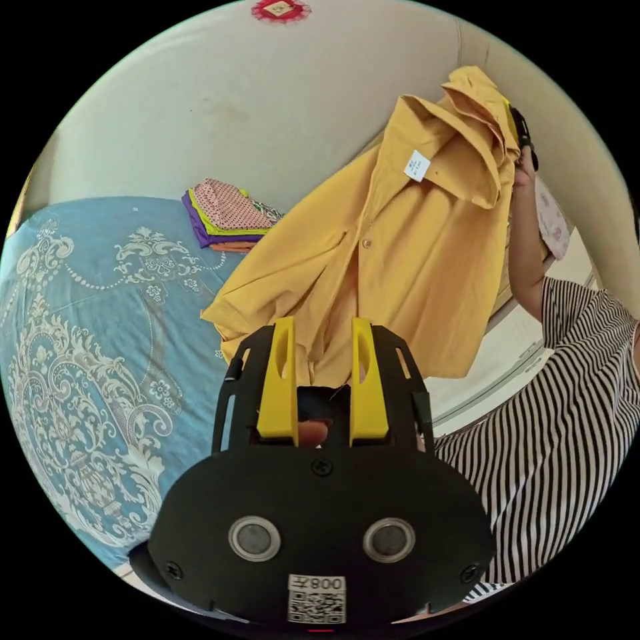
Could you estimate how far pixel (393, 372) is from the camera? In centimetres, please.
It's 8.2 cm away.
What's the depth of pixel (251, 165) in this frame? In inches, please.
Roughly 27.8 in.
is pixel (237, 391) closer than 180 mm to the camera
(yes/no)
Yes.
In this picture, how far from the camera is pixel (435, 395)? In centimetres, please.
Maybe 140.1 cm.
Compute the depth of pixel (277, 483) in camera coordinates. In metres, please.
That's 0.042 m.
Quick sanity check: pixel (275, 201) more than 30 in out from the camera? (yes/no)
Yes.
